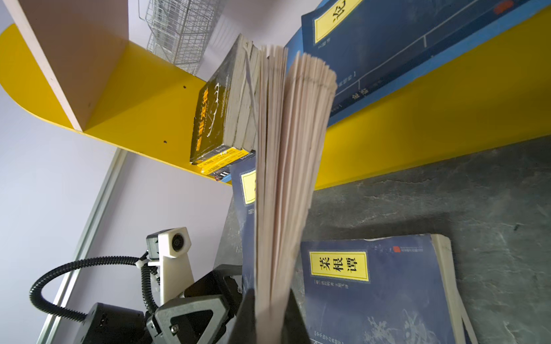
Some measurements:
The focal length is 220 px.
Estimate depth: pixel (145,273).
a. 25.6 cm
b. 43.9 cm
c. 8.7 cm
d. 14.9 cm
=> a
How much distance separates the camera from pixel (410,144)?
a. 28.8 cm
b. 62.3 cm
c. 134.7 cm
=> a
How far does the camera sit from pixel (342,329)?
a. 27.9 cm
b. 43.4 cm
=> a
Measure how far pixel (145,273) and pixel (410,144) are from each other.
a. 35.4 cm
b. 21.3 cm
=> a
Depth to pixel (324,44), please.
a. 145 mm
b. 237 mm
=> b
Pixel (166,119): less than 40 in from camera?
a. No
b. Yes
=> b
